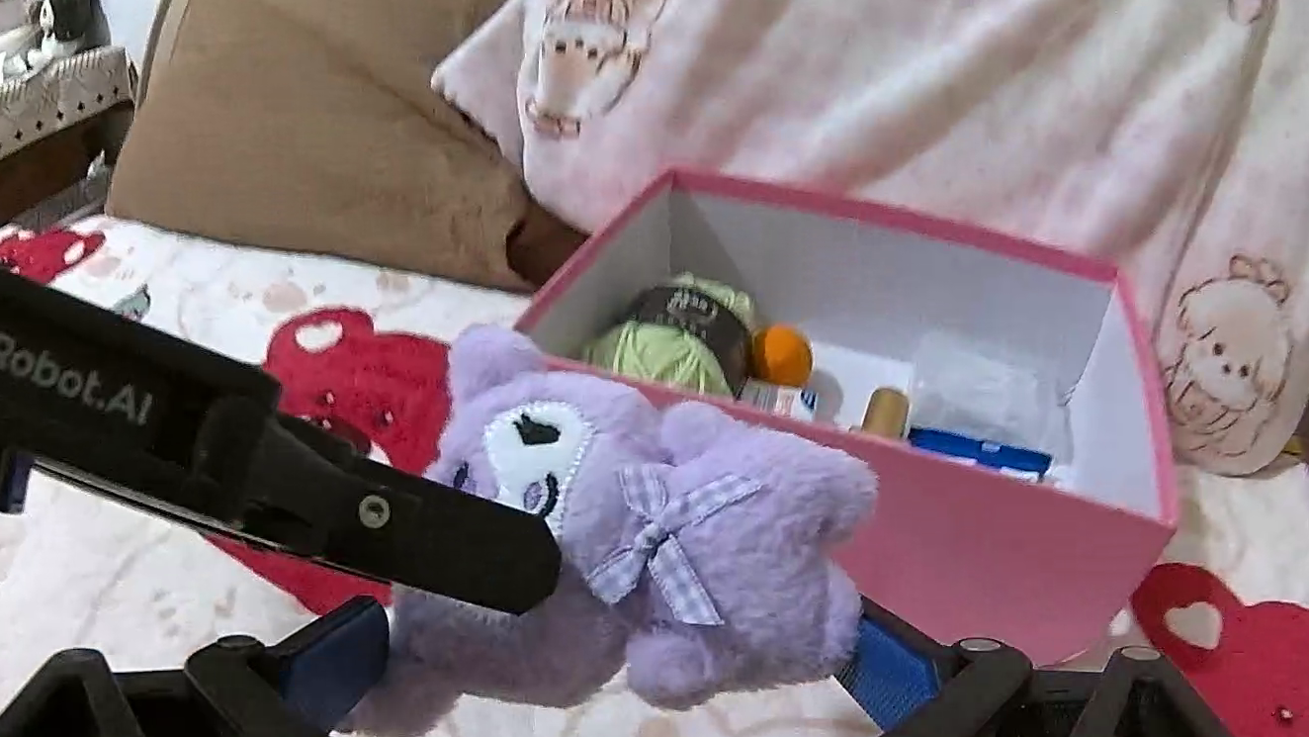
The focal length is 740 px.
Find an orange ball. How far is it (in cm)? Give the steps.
Location: (784, 357)
Edge pixels: (782, 324), (782, 385)
Apparent size = 385 − 324 = 61 px
Real size ≈ 3.5 cm
Depth = focal length × real size ÷ apparent size = 740 × 3.5 ÷ 61 = 42.5 cm
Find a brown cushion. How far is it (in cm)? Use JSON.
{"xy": [295, 125], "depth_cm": 56.9}
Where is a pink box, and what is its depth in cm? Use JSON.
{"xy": [965, 549], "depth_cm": 25.8}
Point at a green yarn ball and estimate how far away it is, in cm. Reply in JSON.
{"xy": [652, 353], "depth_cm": 35.2}
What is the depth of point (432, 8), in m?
0.513
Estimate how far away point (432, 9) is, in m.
0.513
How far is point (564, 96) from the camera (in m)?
0.465
